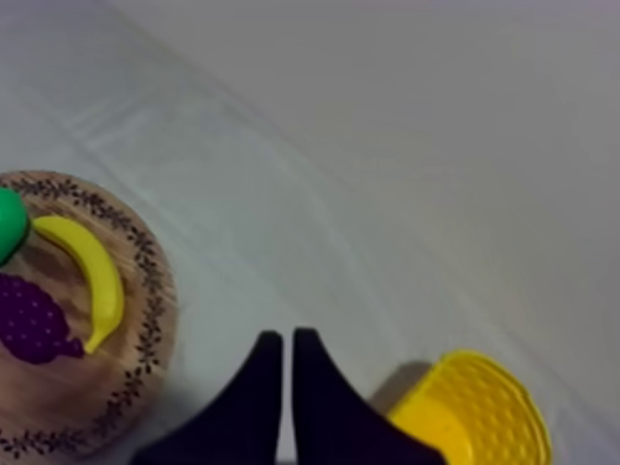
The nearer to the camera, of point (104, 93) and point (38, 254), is point (38, 254).
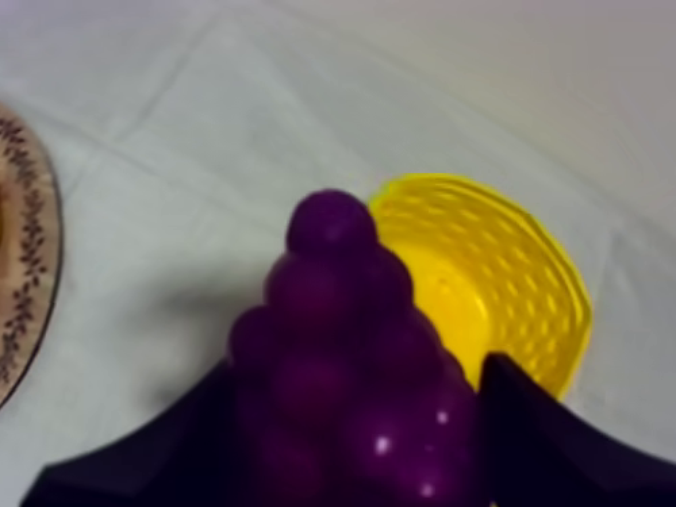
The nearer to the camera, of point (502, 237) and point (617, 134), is point (502, 237).
